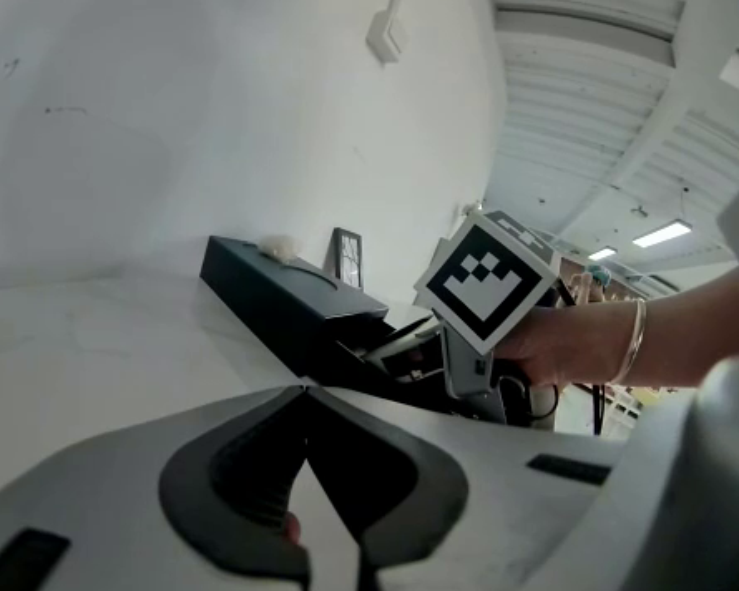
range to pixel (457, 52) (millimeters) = 733
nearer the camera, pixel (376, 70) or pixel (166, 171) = pixel (166, 171)
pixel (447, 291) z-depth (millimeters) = 169
